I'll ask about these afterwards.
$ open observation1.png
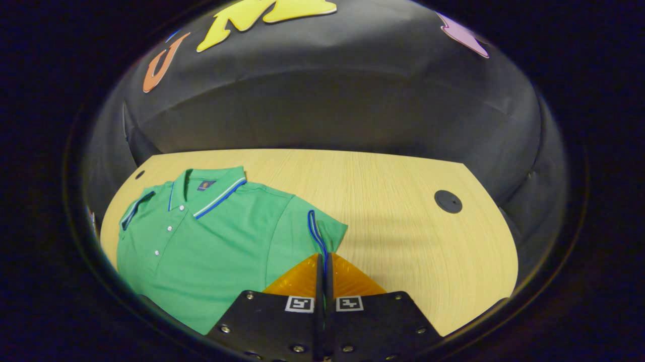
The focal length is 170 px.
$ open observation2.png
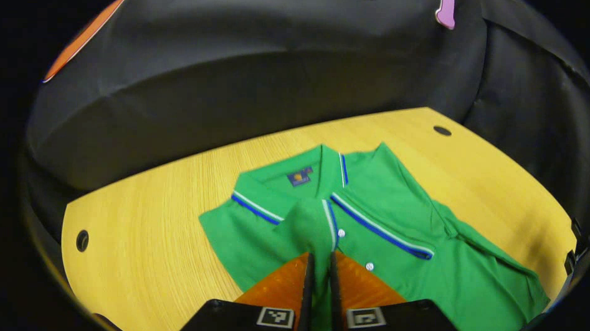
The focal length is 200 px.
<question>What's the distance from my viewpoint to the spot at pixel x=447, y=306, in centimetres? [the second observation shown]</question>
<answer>9.5</answer>
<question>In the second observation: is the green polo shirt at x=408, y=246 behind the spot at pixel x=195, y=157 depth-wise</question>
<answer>No.</answer>
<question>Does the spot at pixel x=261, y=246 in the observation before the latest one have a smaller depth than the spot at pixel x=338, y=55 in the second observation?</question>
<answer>Yes.</answer>
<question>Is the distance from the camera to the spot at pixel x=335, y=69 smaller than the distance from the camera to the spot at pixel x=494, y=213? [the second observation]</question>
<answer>No.</answer>
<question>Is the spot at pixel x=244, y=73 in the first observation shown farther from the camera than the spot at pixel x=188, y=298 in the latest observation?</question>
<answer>Yes.</answer>
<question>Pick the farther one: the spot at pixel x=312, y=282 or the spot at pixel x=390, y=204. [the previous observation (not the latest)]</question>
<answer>spot at pixel x=390, y=204</answer>
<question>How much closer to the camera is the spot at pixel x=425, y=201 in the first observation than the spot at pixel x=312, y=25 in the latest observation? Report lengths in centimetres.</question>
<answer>6.2</answer>
